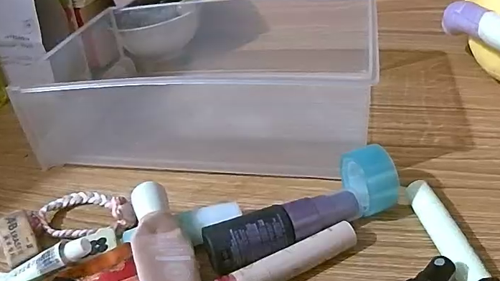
Were this image turned on its side clockwise, would the purple bottle at pixel 233,244 be shown below or above the blue tape roll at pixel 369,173?
a. above
b. below
a
Were the blue tape roll exchanged with an item placed at the very middle of the picture, in which direction, left or right, would the item be carried?
a. left
b. right
b
